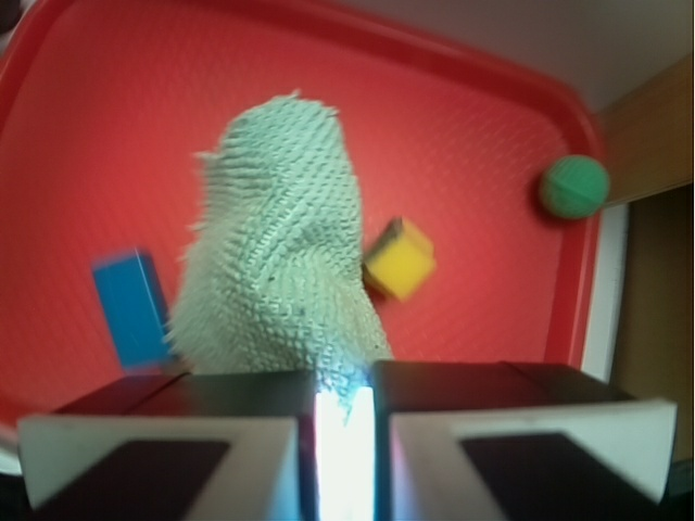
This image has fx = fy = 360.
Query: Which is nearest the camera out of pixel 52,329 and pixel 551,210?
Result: Pixel 52,329
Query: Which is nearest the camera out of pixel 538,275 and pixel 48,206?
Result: Pixel 48,206
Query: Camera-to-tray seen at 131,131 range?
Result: 23.6 centimetres
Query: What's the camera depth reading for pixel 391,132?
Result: 25.9 centimetres
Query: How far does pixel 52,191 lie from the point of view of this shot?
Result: 22.4 centimetres
